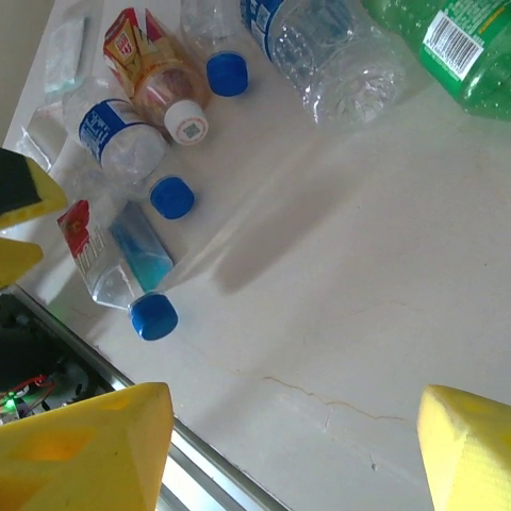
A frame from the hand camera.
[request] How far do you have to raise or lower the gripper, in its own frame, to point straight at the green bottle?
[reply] 68mm up
